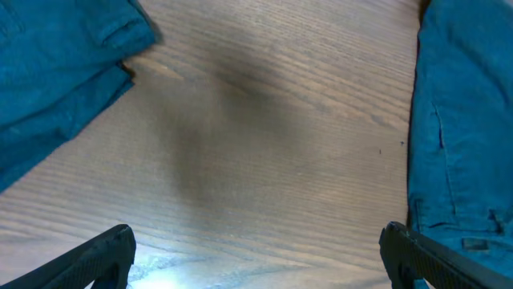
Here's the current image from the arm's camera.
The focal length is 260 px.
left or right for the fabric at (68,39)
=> left
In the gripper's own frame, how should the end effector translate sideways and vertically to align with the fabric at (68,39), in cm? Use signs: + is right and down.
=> (-17.0, -5.5)
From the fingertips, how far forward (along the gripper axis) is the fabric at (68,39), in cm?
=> 17.8
